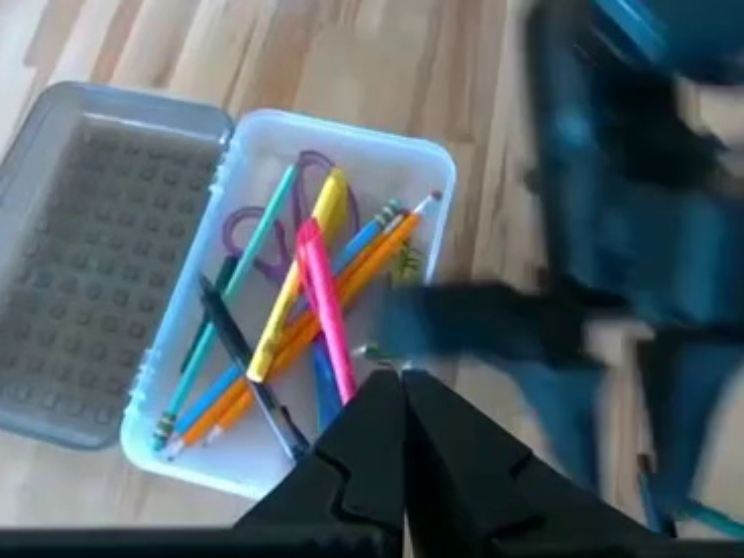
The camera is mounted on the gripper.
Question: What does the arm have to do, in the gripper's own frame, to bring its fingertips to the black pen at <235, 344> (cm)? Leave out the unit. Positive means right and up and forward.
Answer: -7.3, -9.2, 22.7

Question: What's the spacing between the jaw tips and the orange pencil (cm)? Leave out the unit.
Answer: 26.2

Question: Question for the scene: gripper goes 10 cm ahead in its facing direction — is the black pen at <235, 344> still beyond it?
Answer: Yes

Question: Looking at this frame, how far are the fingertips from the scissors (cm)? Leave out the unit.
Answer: 32.2

